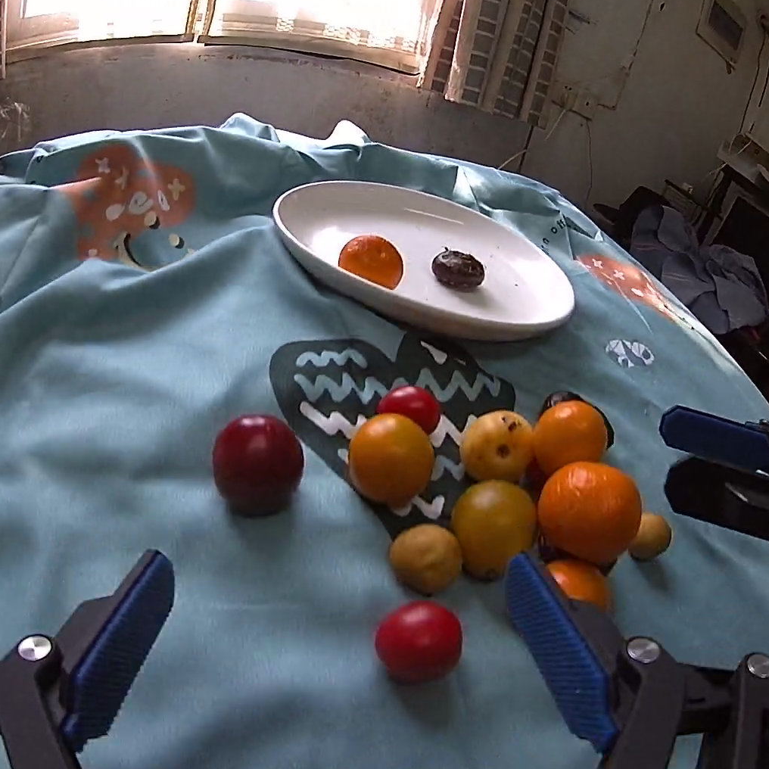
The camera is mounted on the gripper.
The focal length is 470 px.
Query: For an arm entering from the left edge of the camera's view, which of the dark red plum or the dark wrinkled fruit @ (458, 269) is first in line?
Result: the dark red plum
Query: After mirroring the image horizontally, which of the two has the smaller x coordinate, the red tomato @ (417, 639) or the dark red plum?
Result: the red tomato
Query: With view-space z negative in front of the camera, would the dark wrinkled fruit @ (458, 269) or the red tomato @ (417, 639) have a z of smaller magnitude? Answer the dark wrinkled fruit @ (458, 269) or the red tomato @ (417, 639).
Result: the red tomato
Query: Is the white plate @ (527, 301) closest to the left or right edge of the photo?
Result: right
